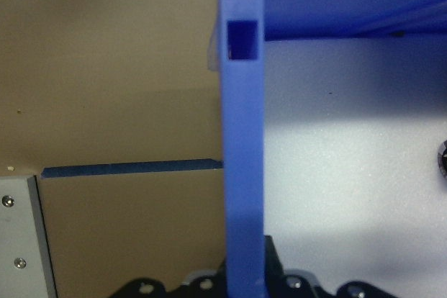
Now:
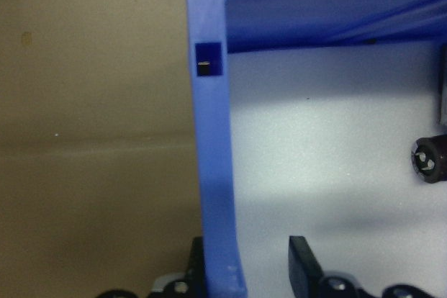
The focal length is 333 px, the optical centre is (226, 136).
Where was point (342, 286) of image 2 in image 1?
on the gripper
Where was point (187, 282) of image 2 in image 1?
on the gripper
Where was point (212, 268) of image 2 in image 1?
moved
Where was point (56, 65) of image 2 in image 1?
out of view
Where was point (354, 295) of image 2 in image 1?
on the gripper
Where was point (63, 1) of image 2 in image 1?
out of view
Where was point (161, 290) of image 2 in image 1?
on the gripper
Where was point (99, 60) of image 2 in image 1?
out of view
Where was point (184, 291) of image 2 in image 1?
on the gripper
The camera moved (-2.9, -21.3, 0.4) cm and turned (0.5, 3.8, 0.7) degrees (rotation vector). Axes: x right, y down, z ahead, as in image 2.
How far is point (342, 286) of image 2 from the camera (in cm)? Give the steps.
Match in image 1: it moves with the camera, so can't triangulate
Estimated depth ≈ 10.8 cm
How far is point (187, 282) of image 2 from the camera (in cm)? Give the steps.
Match in image 1: it moves with the camera, so can't triangulate
Estimated depth ≈ 11.3 cm
